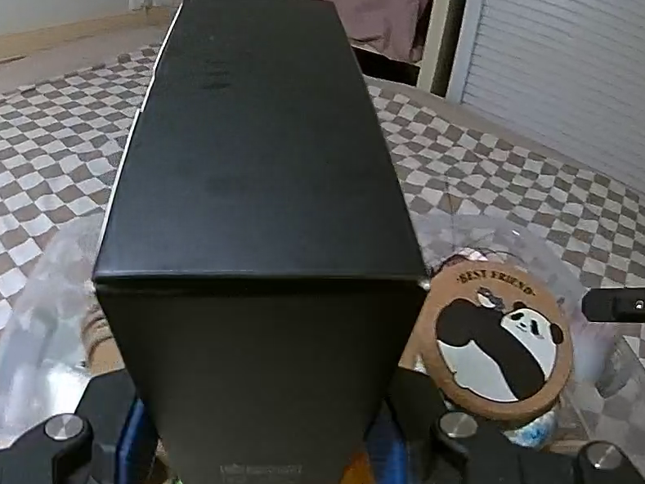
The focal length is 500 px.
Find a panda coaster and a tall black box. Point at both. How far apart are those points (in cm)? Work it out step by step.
Panda coaster: at (490, 337), depth ≈ 23.8 cm
Tall black box: at (262, 282), depth ≈ 5.9 cm
Difference across the image ≈ 13.7 cm
Depth difference = 23.8 - 5.9 = 17.9 cm
Straight-line distance = sqrt(difference across the image^2 + depth difference^2) = sqrt(13.7^2 + 17.9^2) = 22.5 cm
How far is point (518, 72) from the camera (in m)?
1.00
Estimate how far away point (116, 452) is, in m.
0.07
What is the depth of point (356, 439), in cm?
9.1
